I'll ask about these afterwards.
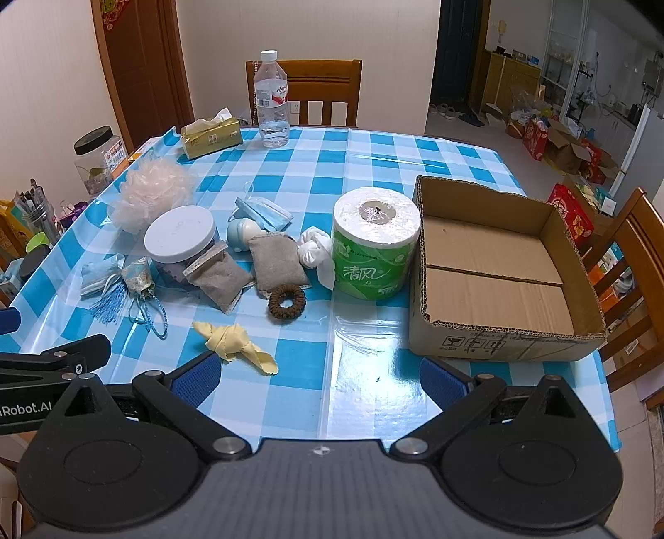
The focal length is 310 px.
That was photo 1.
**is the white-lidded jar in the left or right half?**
Left.

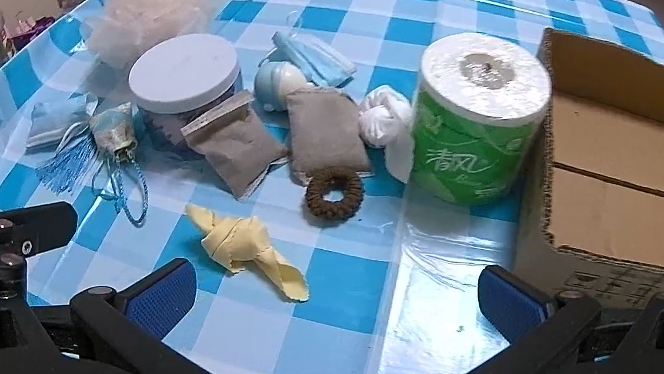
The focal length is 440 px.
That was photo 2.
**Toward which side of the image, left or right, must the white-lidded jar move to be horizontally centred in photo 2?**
Right.

